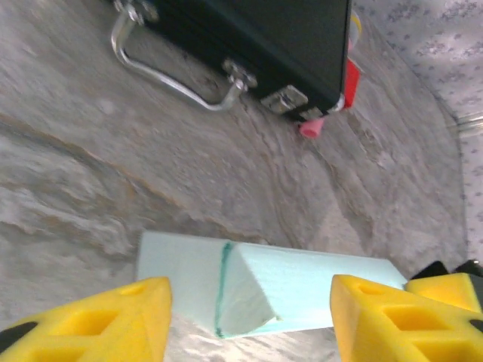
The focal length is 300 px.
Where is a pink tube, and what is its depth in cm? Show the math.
Position in the image: (311, 128)
Opposite edges: (299, 128), (321, 128)
Apparent size = 321 - 299 = 22 px
Actual size ≈ 2.4 cm
Depth = focal length · actual size / apparent size = 300 · 2.4 / 22 = 32.7 cm
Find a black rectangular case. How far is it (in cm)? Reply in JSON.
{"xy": [287, 44], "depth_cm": 24.3}
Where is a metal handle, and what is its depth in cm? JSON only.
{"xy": [133, 14], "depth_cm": 19.8}
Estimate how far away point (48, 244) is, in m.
0.176
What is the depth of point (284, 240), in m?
0.299
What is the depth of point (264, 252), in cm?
14.0
